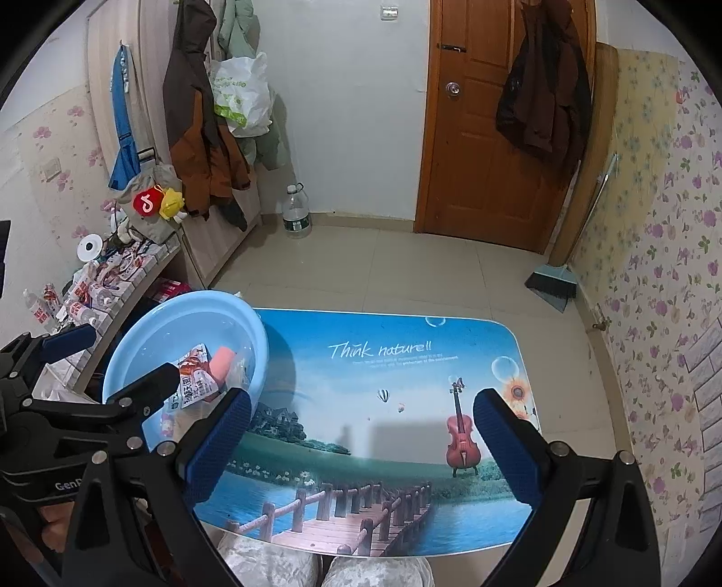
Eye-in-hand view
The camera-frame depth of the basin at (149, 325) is 333 millimeters.
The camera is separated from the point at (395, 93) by 1068 millimeters.
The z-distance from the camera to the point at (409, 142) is 1263 millimeters.
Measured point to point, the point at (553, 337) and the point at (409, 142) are 1236 millimeters apart.
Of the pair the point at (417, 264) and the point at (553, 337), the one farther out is the point at (417, 264).
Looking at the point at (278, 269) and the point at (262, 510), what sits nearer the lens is the point at (262, 510).
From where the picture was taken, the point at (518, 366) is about 385 millimeters away.
